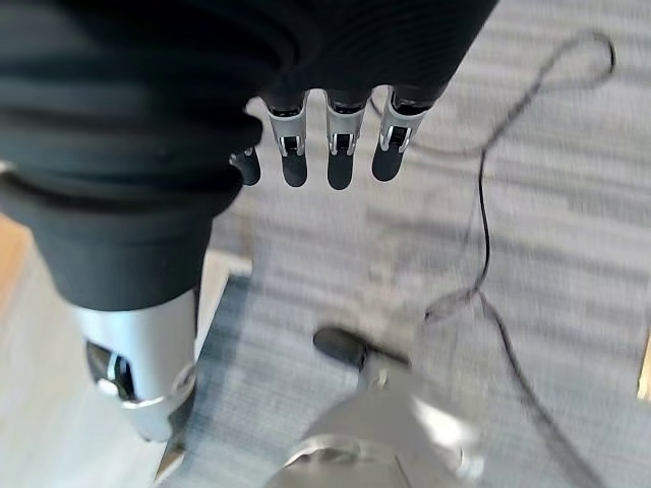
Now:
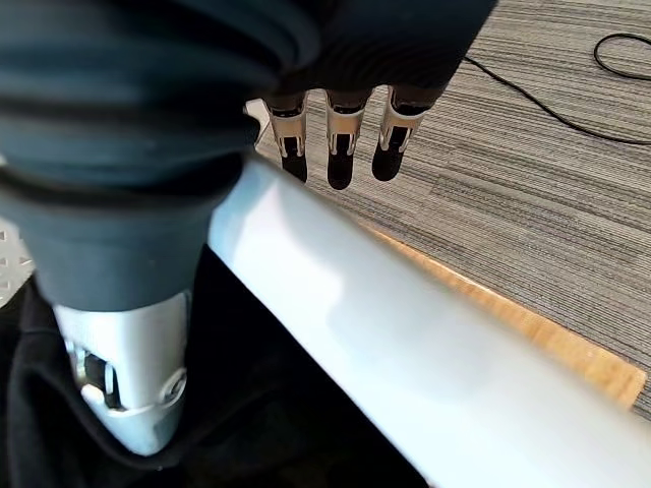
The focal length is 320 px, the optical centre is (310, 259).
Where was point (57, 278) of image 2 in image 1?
on the gripper
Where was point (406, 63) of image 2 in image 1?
on the gripper
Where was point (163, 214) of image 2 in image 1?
on the gripper
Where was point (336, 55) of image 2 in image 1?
on the gripper
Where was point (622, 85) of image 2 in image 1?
hidden
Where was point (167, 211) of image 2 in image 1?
on the gripper
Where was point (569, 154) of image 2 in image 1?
hidden
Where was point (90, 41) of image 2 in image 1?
on the gripper
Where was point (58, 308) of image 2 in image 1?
on the gripper
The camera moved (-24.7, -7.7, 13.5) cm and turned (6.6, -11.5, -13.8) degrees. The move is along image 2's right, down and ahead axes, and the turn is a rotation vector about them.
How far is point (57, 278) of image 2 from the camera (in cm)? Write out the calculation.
In image 1: it moves with the camera, so can't triangulate
Estimated depth ≈ 6.9 cm
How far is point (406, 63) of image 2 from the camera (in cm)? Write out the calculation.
In image 1: it moves with the camera, so can't triangulate
Estimated depth ≈ 7.9 cm
